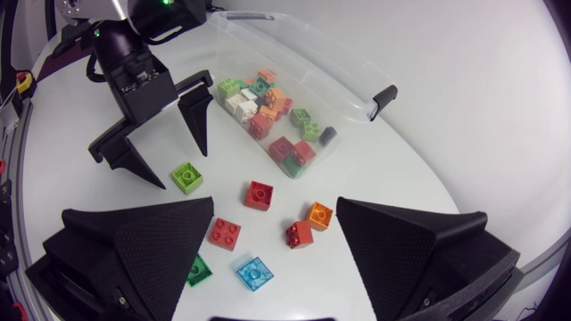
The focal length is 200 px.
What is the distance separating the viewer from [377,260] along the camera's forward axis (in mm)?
62

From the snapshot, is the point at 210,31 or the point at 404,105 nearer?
the point at 404,105

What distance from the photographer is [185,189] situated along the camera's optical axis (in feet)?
0.807

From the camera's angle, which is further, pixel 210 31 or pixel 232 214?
pixel 210 31

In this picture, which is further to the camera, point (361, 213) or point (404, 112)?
point (404, 112)

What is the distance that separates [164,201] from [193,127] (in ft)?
0.361

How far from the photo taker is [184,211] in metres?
0.071

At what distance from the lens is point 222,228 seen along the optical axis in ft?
0.746

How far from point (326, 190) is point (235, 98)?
0.717 feet

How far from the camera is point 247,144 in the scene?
34.6 centimetres

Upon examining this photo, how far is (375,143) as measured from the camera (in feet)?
1.526

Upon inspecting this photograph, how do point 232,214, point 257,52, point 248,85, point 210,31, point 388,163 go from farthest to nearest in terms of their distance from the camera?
point 210,31
point 388,163
point 248,85
point 232,214
point 257,52

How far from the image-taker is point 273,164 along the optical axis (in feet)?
1.098

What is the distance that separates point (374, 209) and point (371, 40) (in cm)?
59.7

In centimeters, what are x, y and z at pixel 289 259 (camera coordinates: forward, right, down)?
(24.2, 1.6, 14.6)

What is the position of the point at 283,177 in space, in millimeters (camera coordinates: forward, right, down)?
(323, 9, 44)

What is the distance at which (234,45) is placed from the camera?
0.880 ft

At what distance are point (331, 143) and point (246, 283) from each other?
192 mm

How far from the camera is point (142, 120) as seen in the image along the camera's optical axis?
0.125 meters

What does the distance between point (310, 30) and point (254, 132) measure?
0.747 ft

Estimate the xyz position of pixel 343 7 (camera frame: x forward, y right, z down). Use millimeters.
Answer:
(495, 205, -446)

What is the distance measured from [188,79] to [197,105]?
0.032 metres

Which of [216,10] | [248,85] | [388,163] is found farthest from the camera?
[216,10]
